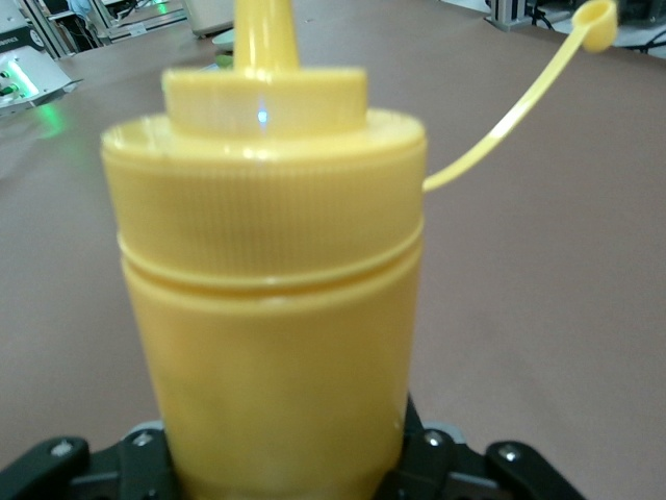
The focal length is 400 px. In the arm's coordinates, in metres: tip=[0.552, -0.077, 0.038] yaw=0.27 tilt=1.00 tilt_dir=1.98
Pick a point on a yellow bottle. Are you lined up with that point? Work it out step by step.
Yellow bottle: pixel (266, 198)
Going straight down, the gripper lands at: (334, 447)
Gap right in the picture ≈ 0.027 m (measured in the arm's xy plane; from this camera angle, the point appears left of the landing spot)
Gap up in the picture ≈ -0.038 m (measured in the arm's xy plane; from this camera angle, the point appears above the landing spot)
Picture right, in the arm's axes = (cos(yaw), sin(yaw)) = (cos(0.27), sin(0.27)) = (0.964, 0.267)
Picture up, in the arm's axes = (-sin(yaw), cos(yaw)) = (-0.267, 0.964)
Move = gap right * picture right + gap up * picture up = 0.027 * (0.964, 0.267) + (-0.038) * (-0.267, 0.964) = (0.036, -0.029) m
Target = tip + move = (0.552, -0.077) + (0.036, -0.029) = (0.588, -0.106) m
Length of the move = sqrt(0.036^2 + (-0.029)^2) = 0.046 m
Lined up (within 0.02 m)? 0.046 >= 0.02, so no
